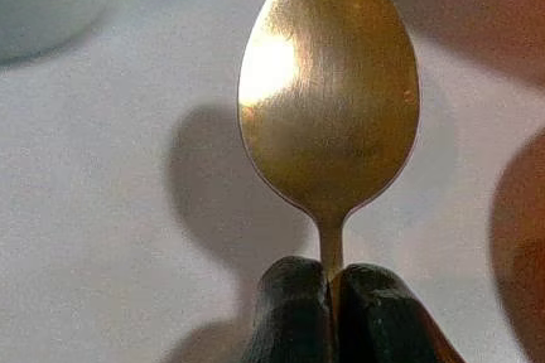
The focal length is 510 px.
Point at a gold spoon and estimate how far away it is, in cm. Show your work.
Position in the image: (328, 80)
Edge pixels: (239, 89), (402, 162)
Apparent size = sqrt((402 - 239)**2 + (162 - 89)**2) = 179 px
Physical size ~ 4.1 cm
Distance from the camera = focal length * physical size / apparent size = 510 * 4.1 / 179 = 11.7 cm
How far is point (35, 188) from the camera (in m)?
0.13
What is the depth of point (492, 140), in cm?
14.1
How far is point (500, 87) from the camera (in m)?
0.15
